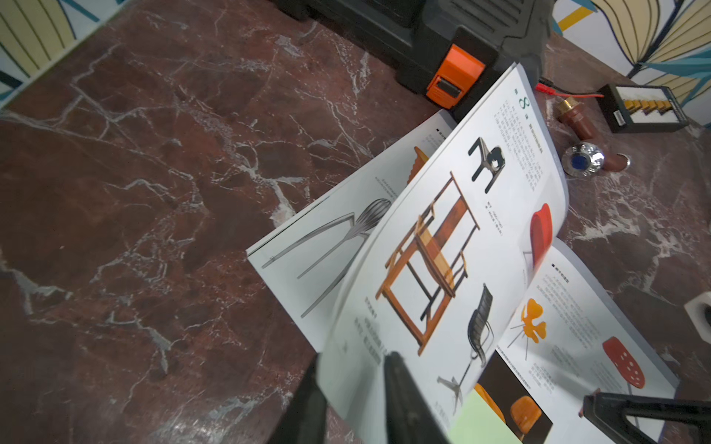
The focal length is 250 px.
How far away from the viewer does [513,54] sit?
0.736 feet

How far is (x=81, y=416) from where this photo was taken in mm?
153

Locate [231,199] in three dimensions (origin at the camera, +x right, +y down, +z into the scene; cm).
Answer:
(-10.3, -1.7, 20.9)

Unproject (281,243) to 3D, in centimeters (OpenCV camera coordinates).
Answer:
(-6.1, 1.8, 20.9)

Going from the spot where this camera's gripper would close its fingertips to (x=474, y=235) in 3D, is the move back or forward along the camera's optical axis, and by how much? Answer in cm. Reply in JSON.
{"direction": "forward", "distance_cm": 6.3}

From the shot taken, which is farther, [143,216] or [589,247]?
[589,247]

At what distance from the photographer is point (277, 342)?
0.616 feet

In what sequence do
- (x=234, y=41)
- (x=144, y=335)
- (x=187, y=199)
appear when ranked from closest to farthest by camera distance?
(x=144, y=335), (x=187, y=199), (x=234, y=41)

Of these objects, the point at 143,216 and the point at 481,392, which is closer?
the point at 143,216

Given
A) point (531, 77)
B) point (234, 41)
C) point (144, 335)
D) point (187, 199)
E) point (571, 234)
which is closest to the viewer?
point (144, 335)

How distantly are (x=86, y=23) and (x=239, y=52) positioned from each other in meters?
0.130

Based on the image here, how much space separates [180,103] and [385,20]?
0.204m

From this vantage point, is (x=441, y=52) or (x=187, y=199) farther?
(x=441, y=52)

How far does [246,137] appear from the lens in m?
0.228

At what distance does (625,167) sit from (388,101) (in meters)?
0.313

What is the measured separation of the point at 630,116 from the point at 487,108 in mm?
367

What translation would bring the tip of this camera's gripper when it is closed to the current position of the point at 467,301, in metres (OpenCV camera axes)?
(0.072, -0.002, 0.064)

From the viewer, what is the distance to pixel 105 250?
0.179 metres

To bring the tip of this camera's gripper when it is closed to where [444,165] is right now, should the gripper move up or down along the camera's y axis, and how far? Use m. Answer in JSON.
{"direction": "up", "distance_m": 0.078}

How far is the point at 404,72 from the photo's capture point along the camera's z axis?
0.268m

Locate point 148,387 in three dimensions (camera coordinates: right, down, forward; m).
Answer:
(-0.136, 0.103, 0.163)

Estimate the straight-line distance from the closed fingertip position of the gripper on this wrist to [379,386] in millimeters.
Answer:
19

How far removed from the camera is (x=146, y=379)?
16.4cm

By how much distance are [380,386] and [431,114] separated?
0.880 feet

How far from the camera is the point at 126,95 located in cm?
21.3

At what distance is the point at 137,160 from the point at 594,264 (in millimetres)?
466

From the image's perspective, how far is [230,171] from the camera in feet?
0.708
